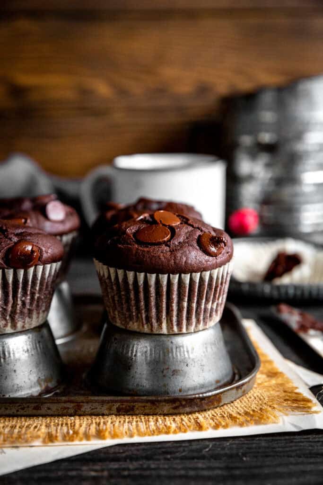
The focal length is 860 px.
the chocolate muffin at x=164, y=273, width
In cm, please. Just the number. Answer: 6.8
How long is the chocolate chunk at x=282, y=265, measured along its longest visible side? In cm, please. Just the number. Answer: 3.1
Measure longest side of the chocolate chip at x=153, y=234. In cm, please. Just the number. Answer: 1.7
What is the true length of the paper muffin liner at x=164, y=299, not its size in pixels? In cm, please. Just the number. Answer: 6.2
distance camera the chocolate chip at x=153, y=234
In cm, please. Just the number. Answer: 43.3
